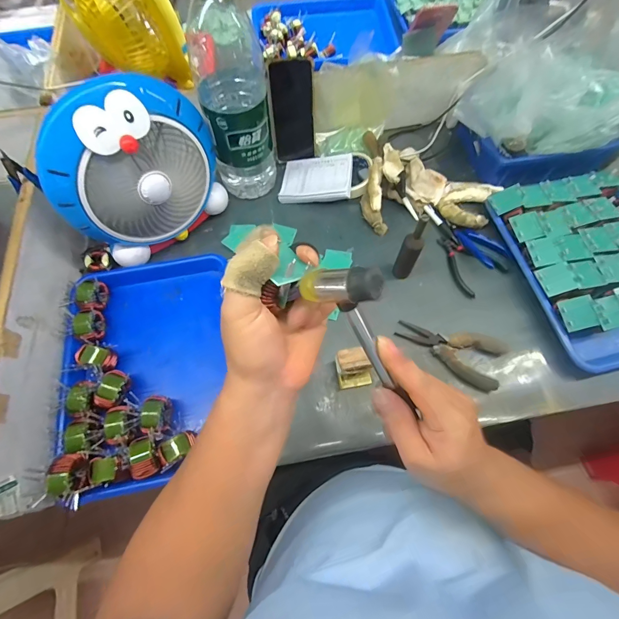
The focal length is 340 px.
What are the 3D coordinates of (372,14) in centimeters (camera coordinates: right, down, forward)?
(16.2, -75.7, 87.3)

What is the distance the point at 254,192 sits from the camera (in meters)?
0.639

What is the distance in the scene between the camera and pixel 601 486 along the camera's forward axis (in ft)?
3.251

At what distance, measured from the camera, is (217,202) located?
1.974 feet

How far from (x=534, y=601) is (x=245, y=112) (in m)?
0.612

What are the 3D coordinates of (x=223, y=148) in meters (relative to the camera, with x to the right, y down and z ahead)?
(-0.140, -0.261, 0.551)

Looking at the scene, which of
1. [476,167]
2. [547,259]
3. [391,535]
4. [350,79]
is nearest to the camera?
[391,535]

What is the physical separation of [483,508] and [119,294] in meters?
0.572

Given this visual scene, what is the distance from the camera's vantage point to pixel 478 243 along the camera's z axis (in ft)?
1.920

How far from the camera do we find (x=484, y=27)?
0.627 m

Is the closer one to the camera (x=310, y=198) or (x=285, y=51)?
(x=310, y=198)

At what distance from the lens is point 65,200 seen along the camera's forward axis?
441mm

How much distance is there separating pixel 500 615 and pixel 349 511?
0.154 meters

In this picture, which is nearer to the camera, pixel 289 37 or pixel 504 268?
pixel 504 268

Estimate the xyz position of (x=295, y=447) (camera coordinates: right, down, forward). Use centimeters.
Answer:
(-2.1, 20.2, 49.8)

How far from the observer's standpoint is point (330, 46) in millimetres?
774

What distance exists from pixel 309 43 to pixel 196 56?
26.1cm

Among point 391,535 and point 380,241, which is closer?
point 391,535

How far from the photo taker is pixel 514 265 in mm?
558

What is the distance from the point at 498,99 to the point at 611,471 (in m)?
1.205

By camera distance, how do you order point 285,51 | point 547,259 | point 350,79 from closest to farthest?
point 547,259 → point 350,79 → point 285,51

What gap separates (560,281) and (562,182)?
201mm

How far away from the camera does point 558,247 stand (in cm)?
53.5
